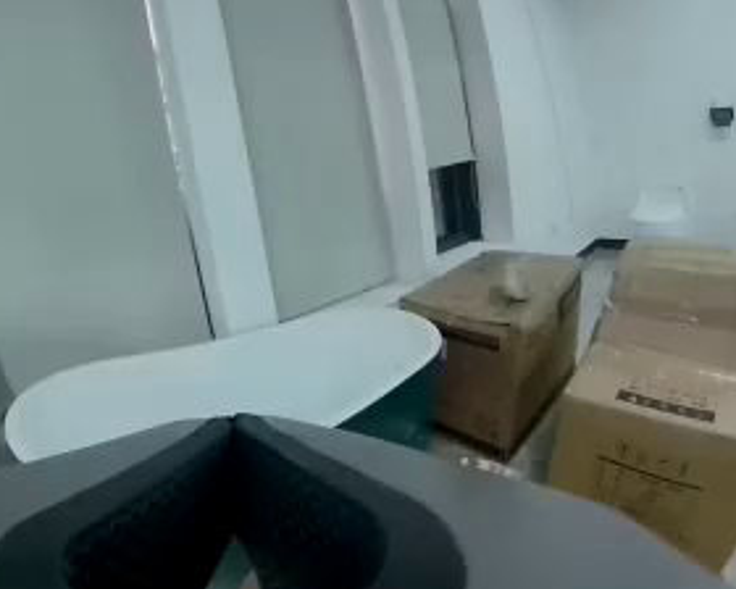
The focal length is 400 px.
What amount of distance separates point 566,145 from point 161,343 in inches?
130.24

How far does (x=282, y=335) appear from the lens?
5.057 feet

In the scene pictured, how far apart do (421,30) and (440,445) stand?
222.6cm

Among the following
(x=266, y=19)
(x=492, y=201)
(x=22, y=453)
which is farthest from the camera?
(x=492, y=201)

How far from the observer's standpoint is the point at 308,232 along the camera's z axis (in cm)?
180.6

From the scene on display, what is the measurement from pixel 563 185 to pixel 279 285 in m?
2.566

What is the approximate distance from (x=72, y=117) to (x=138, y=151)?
10.68 inches

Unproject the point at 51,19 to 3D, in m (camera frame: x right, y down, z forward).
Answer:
(-1.034, -0.928, 0.844)

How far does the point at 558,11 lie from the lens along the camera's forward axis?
299.7 cm

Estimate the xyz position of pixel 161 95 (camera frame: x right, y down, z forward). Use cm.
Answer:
(-73.9, -73.3, 120.3)

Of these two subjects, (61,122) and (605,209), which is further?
(605,209)

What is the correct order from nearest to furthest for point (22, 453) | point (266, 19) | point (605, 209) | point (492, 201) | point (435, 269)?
1. point (22, 453)
2. point (266, 19)
3. point (435, 269)
4. point (492, 201)
5. point (605, 209)

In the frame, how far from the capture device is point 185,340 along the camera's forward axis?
58.32 inches

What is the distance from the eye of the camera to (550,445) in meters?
1.567

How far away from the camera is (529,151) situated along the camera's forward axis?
8.901ft

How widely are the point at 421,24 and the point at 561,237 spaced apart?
1.994 m

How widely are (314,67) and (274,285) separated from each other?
104.0cm

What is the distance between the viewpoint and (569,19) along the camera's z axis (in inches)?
122.57

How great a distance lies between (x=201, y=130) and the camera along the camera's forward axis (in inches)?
46.92

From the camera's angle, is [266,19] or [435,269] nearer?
[266,19]

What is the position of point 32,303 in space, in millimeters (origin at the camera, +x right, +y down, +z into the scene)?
(-1109, 81, 1038)

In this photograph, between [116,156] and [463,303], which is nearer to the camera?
[116,156]

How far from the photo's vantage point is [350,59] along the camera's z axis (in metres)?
1.796
